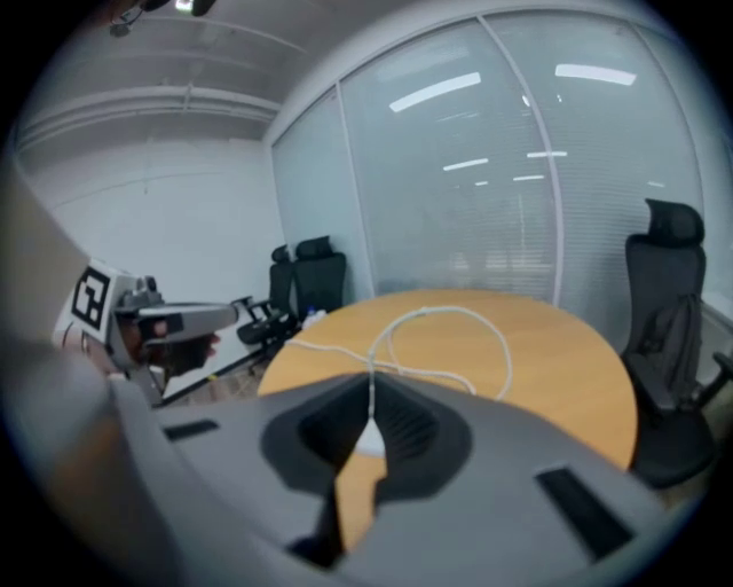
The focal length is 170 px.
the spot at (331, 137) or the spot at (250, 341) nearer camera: The spot at (331, 137)
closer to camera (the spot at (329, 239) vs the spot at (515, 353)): The spot at (515, 353)
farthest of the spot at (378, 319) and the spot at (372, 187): The spot at (372, 187)
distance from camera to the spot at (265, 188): 168 centimeters
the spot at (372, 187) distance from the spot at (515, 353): 109 centimeters
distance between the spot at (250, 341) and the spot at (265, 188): 170 centimeters
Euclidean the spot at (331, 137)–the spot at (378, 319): 136 centimeters
